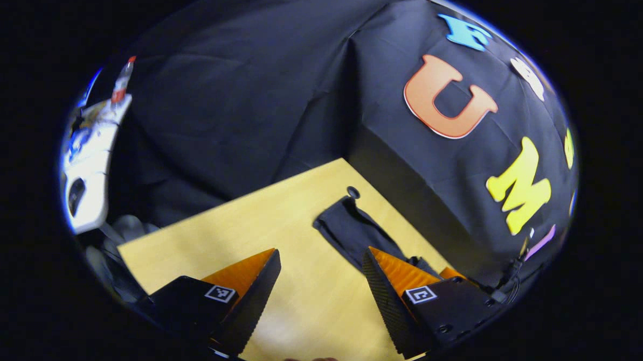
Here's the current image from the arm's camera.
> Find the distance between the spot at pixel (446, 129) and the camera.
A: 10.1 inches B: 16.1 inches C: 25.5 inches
B
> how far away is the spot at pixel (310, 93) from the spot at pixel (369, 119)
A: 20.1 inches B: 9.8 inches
B
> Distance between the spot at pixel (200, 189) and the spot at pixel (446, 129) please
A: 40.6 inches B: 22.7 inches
A
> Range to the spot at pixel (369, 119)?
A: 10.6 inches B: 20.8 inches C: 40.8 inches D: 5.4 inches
B
